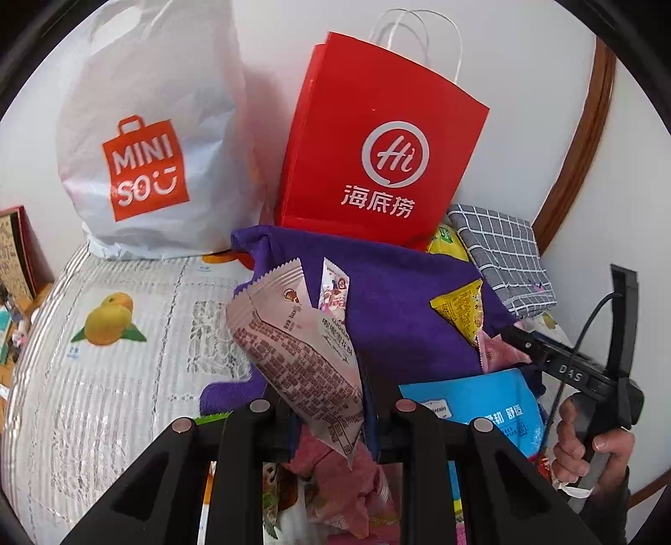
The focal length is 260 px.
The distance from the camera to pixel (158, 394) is 0.150 m.
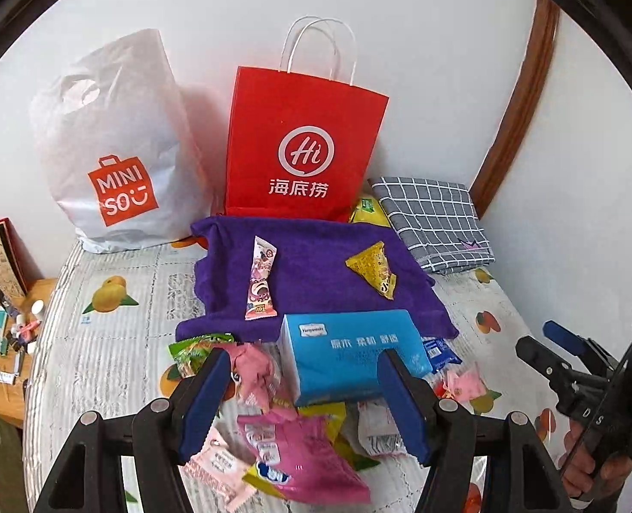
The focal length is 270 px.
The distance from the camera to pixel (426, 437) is 0.059 m.
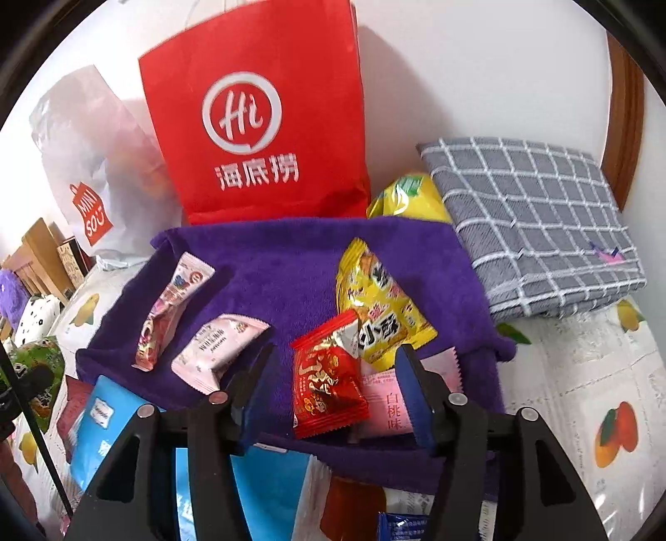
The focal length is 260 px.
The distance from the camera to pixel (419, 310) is 0.201 m.
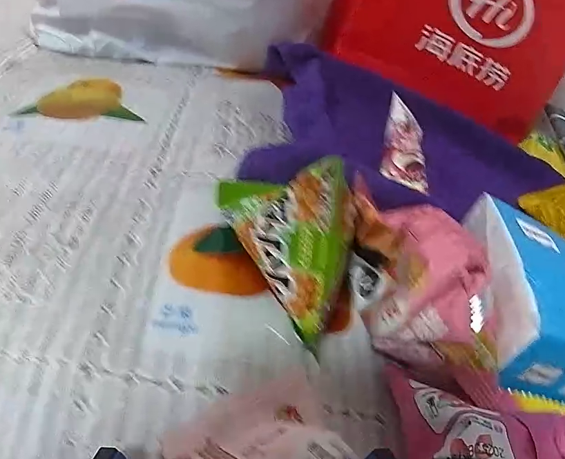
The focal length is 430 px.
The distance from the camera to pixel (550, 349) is 0.142 m.
